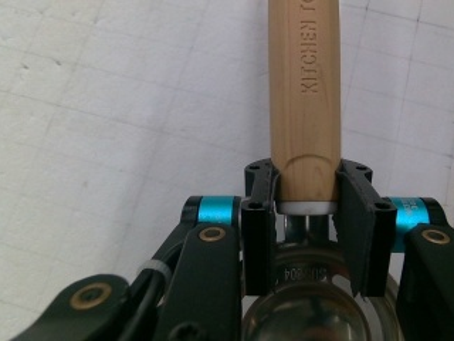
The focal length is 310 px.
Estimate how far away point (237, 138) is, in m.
0.128
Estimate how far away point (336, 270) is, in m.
0.086
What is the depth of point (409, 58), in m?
0.136
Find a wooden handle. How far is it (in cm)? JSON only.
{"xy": [302, 19], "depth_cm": 9.3}
